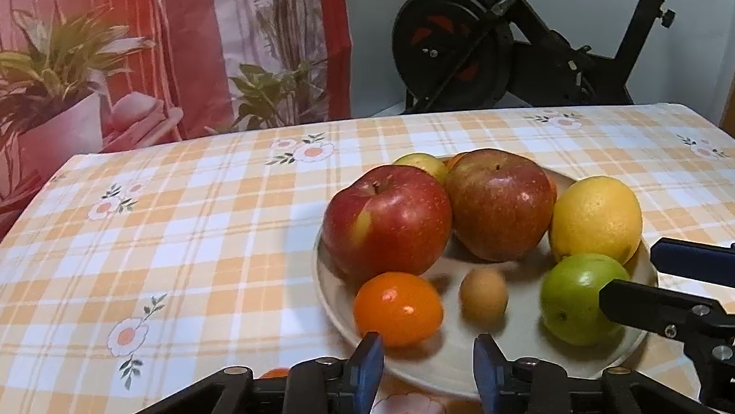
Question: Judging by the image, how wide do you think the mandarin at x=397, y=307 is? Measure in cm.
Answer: 4.3 cm

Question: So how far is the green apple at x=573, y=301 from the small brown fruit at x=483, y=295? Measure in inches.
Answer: 1.8 in

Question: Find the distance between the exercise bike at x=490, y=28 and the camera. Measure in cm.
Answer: 113.1 cm

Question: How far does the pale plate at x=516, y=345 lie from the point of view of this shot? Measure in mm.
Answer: 206 mm

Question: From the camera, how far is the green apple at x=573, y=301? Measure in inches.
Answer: 7.2 in

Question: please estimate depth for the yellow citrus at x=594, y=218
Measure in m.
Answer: 0.214 m

